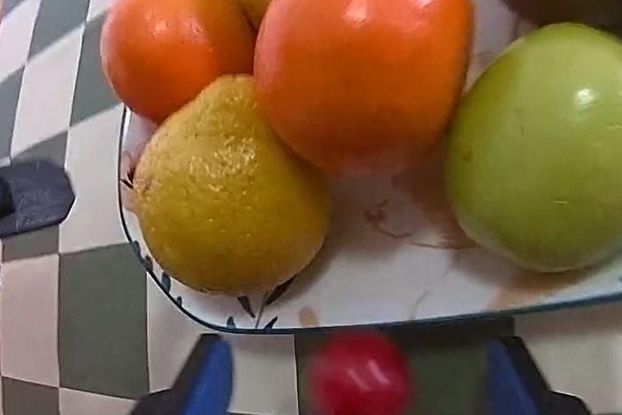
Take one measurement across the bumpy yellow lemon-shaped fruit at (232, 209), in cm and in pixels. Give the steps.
Physical span ~ 5.8 cm
Opposite edges: (167, 117), (284, 283)
Apparent span = sqrt((284 - 167)**2 + (283 - 117)**2) = 203 px
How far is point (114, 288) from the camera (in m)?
0.238
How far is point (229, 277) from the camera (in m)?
0.146
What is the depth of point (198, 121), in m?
0.138
